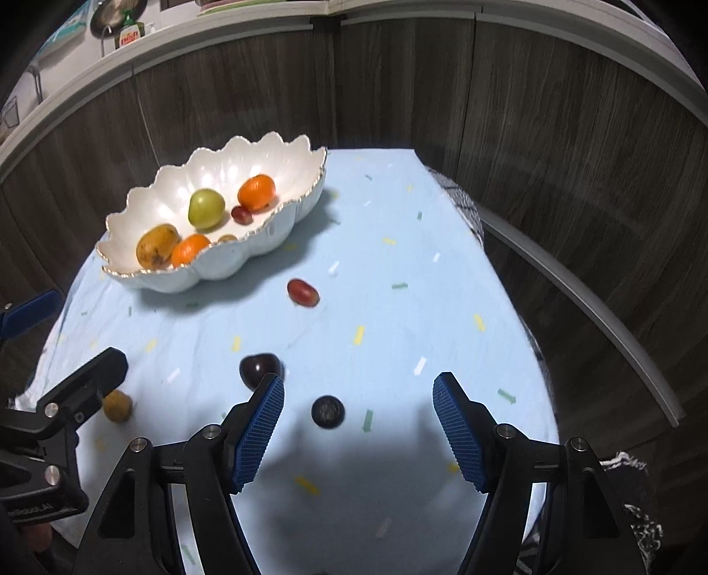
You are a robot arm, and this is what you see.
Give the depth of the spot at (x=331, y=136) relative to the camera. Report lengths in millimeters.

Approximately 611 mm.

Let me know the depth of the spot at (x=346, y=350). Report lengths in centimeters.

Approximately 19.2 cm.

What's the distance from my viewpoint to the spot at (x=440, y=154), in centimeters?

Approximately 40.3 cm.

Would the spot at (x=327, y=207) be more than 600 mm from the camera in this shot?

No.

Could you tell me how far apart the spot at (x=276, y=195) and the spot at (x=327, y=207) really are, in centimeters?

Approximately 7.1 cm.

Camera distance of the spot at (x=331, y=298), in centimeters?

Approximately 22.2 cm.

